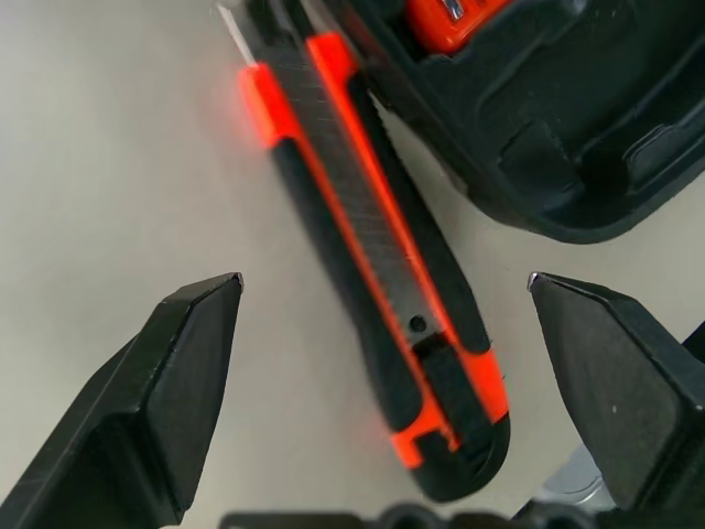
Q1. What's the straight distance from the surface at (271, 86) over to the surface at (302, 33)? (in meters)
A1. The distance is about 0.016 meters.

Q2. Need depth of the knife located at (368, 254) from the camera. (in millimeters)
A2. It's about 116 millimeters away.

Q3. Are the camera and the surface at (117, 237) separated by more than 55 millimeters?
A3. yes

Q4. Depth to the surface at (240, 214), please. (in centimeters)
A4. That's 11.8 centimeters.

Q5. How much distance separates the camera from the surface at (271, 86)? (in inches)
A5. Somewhere near 4.3 inches.

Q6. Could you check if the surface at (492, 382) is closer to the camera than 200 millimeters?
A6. yes

